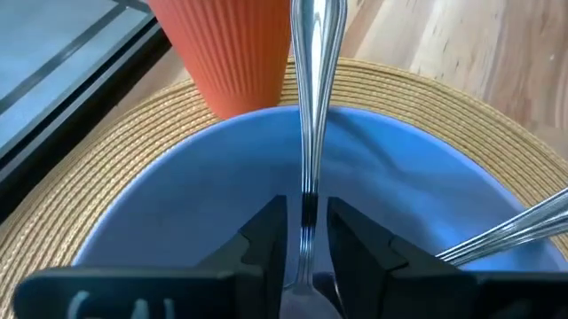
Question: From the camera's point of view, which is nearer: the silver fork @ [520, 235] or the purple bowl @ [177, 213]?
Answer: The silver fork is nearer.

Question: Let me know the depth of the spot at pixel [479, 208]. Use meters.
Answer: Looks like 0.105 m.

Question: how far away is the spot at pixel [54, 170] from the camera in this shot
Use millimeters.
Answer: 193 mm or so.

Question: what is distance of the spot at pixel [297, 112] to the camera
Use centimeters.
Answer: Somewhere near 11.7 cm.

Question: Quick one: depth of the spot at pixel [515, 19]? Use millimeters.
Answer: It's 271 mm away.

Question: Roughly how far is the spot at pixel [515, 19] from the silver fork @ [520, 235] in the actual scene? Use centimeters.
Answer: Somewhere around 28.0 cm.

